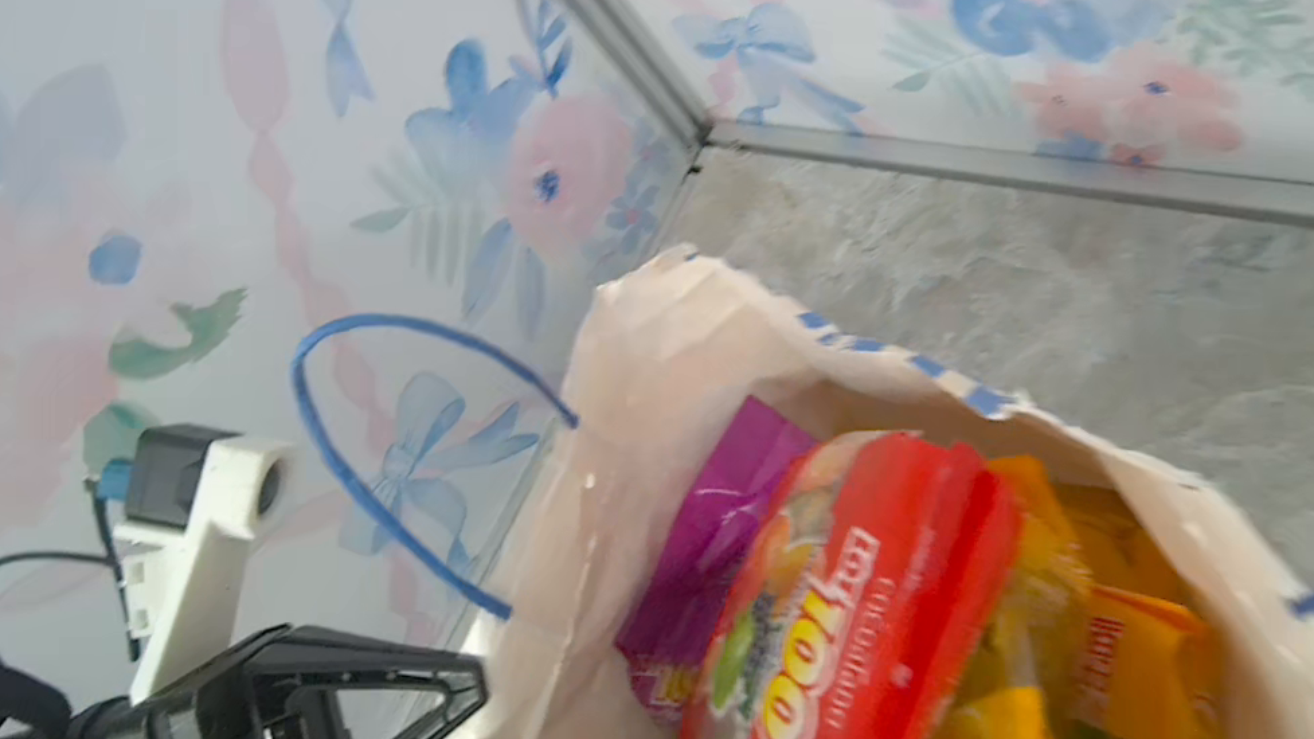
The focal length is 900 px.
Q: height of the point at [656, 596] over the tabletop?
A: Its height is 176mm.
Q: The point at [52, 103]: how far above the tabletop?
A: Its height is 399mm.
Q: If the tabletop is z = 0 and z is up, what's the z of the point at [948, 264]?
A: Its height is 0mm.
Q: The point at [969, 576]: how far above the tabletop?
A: It's 251mm up.
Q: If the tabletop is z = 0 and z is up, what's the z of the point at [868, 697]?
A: Its height is 260mm.
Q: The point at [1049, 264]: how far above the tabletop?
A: It's 0mm up.
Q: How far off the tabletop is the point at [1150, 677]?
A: It's 138mm up.
